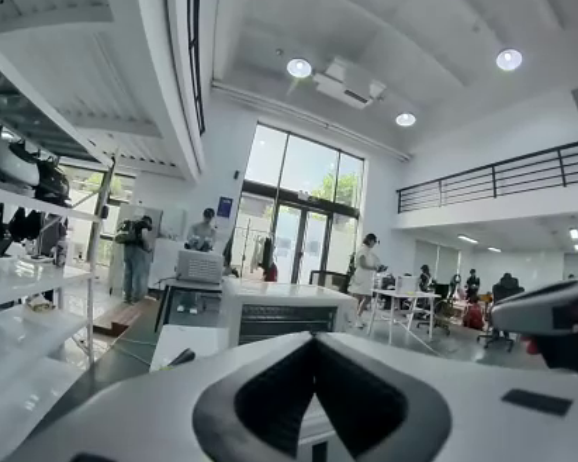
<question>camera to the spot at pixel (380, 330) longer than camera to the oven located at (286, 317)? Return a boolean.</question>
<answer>true</answer>
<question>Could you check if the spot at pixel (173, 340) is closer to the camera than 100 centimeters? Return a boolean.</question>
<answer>true</answer>
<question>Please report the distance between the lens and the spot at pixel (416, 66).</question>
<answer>Around 366.2 centimeters.</answer>
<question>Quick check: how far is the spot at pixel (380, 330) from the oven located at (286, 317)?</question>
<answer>Around 366.5 centimeters.</answer>
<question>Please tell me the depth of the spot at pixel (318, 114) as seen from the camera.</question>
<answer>The depth is 520.0 centimeters.</answer>
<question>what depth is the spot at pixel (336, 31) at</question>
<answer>Close to 341.3 centimeters.</answer>
